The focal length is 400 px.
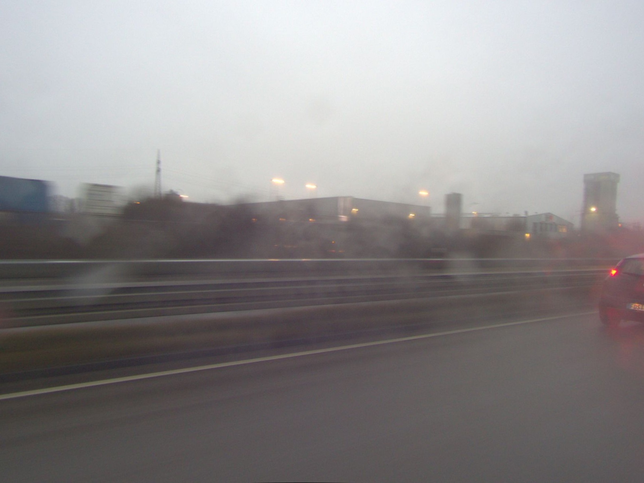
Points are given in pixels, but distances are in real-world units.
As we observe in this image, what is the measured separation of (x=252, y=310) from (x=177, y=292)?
2.06 m

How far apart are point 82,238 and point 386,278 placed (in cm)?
1541

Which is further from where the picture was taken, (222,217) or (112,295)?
(222,217)

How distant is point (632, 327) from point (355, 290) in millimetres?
4183

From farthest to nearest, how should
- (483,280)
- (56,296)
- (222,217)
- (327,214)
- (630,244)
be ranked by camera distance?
(327,214) > (222,217) > (483,280) > (630,244) > (56,296)

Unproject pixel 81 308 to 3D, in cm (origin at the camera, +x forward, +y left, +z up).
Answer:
(473, 295, -79)

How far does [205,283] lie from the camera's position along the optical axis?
20.6ft

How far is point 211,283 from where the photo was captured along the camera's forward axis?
19.9ft

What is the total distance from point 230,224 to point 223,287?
15.8m

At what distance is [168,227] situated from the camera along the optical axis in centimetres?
2079

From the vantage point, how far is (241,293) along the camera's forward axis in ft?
19.3

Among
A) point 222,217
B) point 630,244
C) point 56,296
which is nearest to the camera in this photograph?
point 56,296

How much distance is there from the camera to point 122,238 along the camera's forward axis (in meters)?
18.1

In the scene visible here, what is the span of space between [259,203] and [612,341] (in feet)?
74.7

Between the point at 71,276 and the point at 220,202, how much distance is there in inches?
647

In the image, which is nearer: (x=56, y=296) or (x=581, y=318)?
(x=56, y=296)

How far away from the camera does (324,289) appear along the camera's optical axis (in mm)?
6776

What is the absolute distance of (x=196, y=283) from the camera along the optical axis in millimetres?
6254

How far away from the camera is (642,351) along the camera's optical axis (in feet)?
19.8

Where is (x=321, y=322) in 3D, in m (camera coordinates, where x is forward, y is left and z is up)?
(6.44, 0.01, -1.26)

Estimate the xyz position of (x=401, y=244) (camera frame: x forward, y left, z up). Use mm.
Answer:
(27114, -5356, -195)

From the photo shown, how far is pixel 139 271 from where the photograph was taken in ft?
17.3

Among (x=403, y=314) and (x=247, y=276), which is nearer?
(x=247, y=276)
